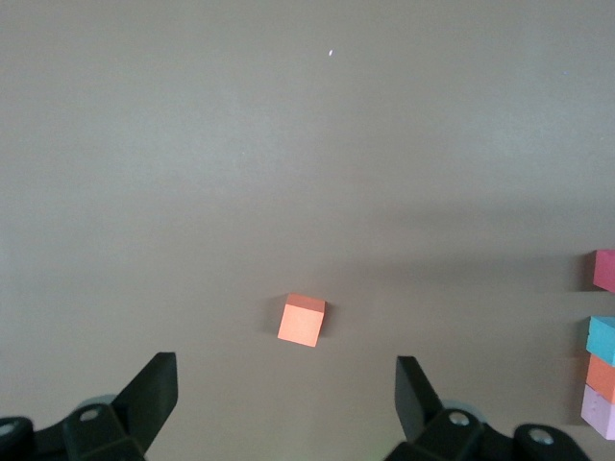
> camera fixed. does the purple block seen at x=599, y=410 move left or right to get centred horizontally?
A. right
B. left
B
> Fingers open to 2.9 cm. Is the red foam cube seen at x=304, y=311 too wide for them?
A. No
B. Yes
B
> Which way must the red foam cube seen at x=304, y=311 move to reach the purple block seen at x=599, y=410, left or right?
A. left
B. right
B
